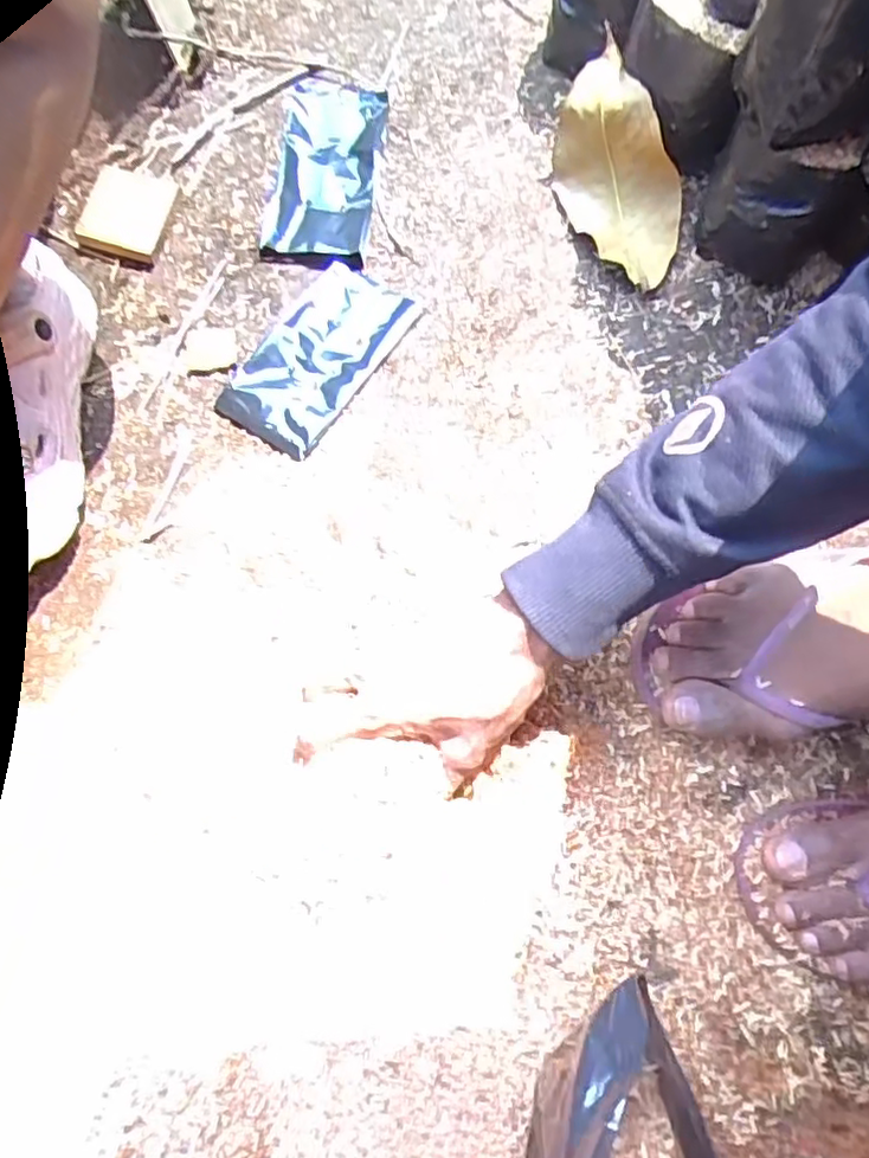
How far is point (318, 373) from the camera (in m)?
0.51
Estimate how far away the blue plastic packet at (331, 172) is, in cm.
56.0
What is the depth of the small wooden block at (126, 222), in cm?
54.2
